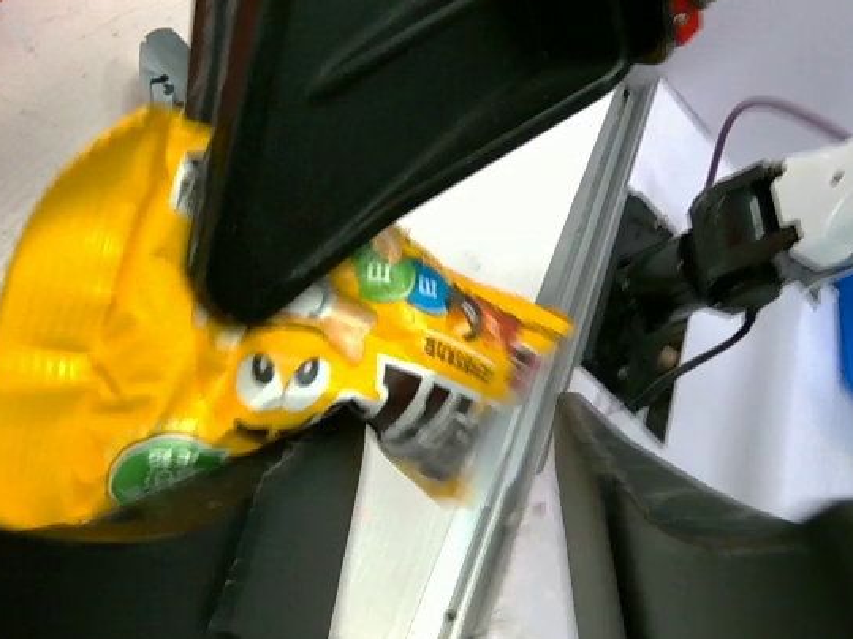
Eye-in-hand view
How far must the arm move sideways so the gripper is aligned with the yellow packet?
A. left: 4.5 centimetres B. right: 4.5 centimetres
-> A.
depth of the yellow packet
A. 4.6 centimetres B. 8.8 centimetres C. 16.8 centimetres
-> B.
